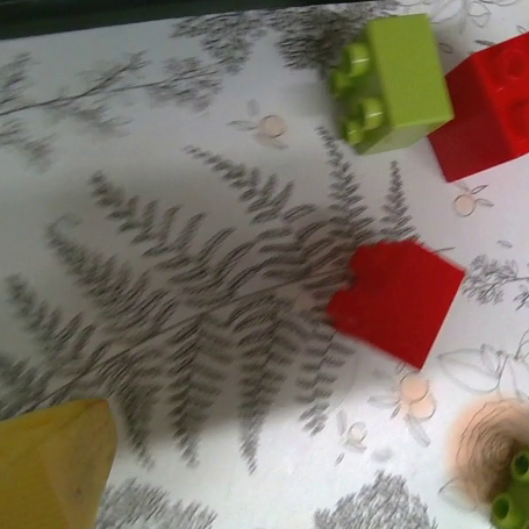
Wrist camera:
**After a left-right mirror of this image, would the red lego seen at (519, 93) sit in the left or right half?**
left

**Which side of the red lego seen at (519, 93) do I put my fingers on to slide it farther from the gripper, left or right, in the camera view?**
left

